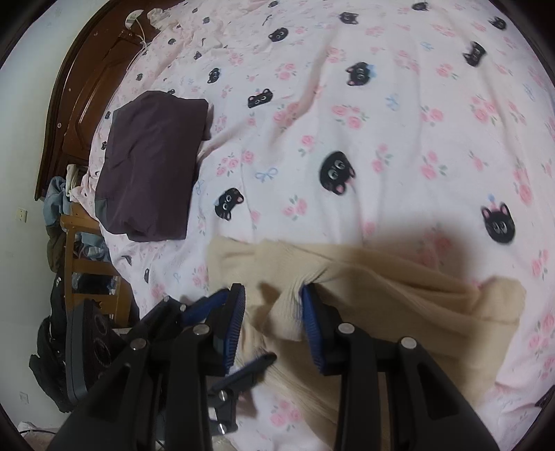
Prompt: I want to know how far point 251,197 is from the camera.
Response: Roughly 17.6 cm.

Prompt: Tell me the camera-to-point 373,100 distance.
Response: Roughly 13.8 cm.

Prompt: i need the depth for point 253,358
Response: Roughly 14.6 cm.

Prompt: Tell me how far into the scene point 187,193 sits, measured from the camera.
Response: Roughly 23.9 cm.

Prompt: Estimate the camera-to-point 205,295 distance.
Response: Roughly 19.8 cm.

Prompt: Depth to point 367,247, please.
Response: Roughly 12.5 cm.

